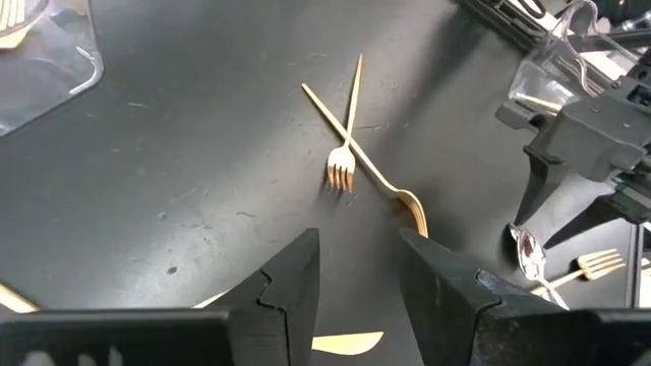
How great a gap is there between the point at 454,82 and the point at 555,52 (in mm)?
158

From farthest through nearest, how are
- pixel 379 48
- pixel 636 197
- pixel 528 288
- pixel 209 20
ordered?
pixel 379 48
pixel 209 20
pixel 528 288
pixel 636 197

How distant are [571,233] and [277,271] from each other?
11.98 inches

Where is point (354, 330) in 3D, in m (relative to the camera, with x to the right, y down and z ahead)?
(0.021, 0.119, 0.270)

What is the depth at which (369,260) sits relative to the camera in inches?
11.88

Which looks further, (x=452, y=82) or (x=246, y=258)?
(x=452, y=82)

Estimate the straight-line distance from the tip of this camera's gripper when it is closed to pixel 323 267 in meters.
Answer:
0.184

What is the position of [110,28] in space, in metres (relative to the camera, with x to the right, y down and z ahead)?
(-0.219, -0.158, 0.326)

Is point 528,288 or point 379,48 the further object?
point 379,48

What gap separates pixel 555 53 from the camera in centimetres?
47.0

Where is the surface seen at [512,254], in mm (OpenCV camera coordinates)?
(200, 75, 357)

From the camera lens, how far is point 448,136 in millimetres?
408

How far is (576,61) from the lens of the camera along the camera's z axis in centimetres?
46.0

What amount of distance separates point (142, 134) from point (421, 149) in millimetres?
288

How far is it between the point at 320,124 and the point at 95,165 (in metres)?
0.208

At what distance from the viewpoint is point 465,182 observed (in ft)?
1.257

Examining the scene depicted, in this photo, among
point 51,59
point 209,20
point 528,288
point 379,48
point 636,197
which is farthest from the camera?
point 379,48

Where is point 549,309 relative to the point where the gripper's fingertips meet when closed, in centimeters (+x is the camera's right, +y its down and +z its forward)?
(2.9, 0.3, -5.2)

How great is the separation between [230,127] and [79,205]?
0.138m

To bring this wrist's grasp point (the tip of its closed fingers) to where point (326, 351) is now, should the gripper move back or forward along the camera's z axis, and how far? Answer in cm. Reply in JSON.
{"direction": "forward", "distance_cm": 14.7}

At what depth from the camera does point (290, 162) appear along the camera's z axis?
32.2cm

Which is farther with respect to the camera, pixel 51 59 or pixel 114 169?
pixel 51 59

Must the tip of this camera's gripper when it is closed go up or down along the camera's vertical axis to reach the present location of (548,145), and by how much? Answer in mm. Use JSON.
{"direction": "up", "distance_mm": 48}

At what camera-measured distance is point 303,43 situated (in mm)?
403

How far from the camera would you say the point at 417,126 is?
1.311ft

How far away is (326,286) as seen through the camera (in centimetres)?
27.9

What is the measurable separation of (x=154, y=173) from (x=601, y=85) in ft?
2.222
